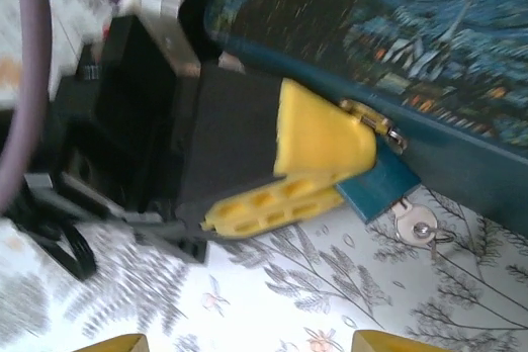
Input: Suppose a fan blew on the small silver key located at (417, 228) from the side that faces away from the centre of the picture. Which way would it get pushed, right or left?
Options: left | right
Output: left
Input: Which half of the picture would contain the part of the painted-print box located at (446, 50), left or right, after a flip that keeps the top and bottom edges where they are?
Options: right | left
Output: left
